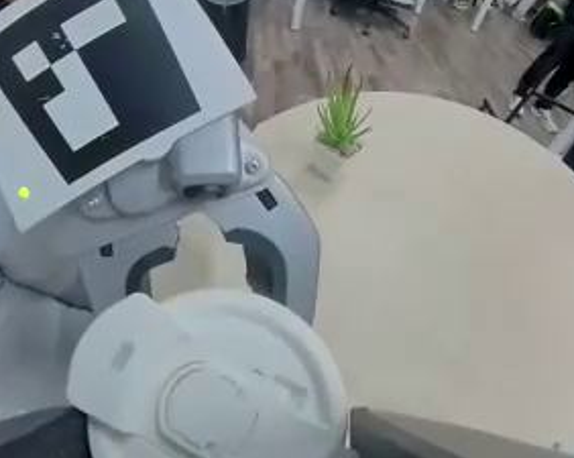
- the lid near (210, 414) depth from viewpoint: 0.066 m
- sensor-to-point (263, 438) distance: 0.067 m
